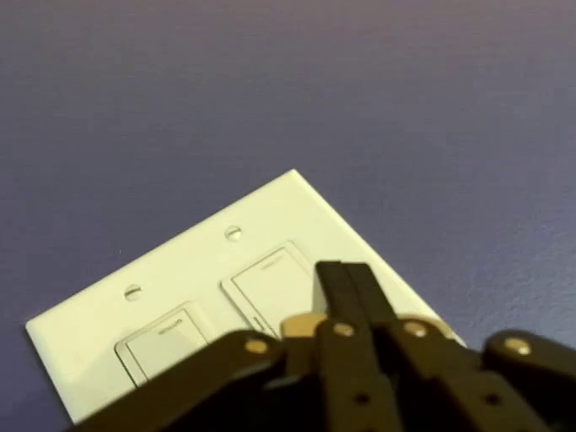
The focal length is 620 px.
Find the distance between the plate located at column 186, row 262 and the camera. [centimeters] Tell me briefly.
Depth: 24.1 centimeters.
Between pixel column 291, row 276 and pixel column 197, row 81, what's closest to the camera? Answer in a sentence.
Pretty sure it's pixel column 291, row 276.
Compare pixel column 2, row 339 with pixel column 263, row 26: which one is closer to the camera? Answer in a sentence.
Pixel column 2, row 339 is closer.
How far back from the lens is pixel column 383, row 427, in centimeters? Tell me briefly.
About 9.1 centimeters.
depth of pixel column 190, row 90
[centimeters] Tell me briefly.
Depth: 28.6 centimeters.
I'm checking: pixel column 85, row 51 further than 10 centimeters from the camera?
yes
